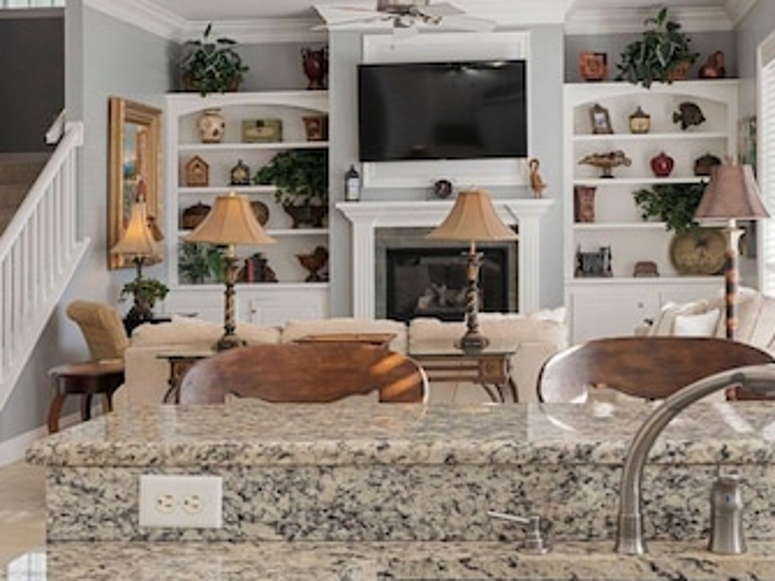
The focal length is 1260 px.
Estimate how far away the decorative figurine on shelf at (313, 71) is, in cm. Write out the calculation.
Endpoints: (314, 47), (316, 90)
True size ≈ 32.3 cm
Apparent size = √((316 − 314)² + (90 − 47)²) = 43 px
Depth = focal length × true size ÷ apparent size = 1260 × 32.3 ÷ 43 = 946.5 cm
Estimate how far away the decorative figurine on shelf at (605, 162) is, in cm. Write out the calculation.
Endpoints: (579, 164), (630, 159)
True size ≈ 38.1 cm
Apparent size = √((630 − 579)² + (164 − 159)²) = 51 px
Depth = focal length × true size ÷ apparent size = 1260 × 38.1 ÷ 51 = 941.3 cm
